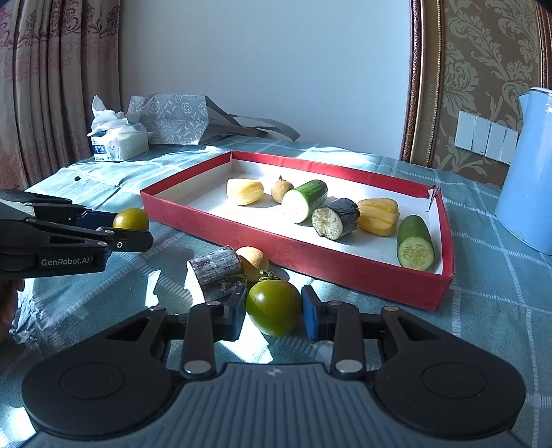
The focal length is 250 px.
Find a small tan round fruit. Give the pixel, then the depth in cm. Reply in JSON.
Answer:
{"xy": [254, 260], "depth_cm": 18.8}

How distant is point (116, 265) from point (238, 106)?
28.59 inches

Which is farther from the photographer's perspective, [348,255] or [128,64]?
[128,64]

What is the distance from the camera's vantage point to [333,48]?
0.56 m

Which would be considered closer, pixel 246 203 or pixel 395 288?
pixel 395 288

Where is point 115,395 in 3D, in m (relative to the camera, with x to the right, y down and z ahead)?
(-0.035, 0.037, 0.040)

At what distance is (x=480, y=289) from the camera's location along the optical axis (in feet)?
0.58

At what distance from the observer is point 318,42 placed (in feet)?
1.88

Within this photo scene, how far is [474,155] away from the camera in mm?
462

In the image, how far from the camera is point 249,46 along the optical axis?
2.180 ft

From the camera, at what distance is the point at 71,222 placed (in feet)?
0.57

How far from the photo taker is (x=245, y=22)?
62.6cm

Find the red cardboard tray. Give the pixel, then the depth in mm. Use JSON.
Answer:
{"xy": [345, 264], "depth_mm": 175}

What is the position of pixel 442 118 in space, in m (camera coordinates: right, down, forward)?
(0.393, -0.258, 0.466)

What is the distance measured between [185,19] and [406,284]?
1078mm

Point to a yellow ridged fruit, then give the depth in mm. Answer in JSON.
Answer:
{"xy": [378, 216], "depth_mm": 245}

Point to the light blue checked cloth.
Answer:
(500,293)

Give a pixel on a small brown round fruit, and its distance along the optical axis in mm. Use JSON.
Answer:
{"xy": [281, 190], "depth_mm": 293}

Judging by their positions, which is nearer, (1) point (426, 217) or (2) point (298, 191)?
(2) point (298, 191)

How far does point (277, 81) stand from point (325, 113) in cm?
18.1

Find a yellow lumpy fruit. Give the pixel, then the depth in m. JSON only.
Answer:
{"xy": [245, 192], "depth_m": 0.291}

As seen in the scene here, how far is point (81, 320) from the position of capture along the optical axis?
15.1 centimetres

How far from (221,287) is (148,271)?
0.08m
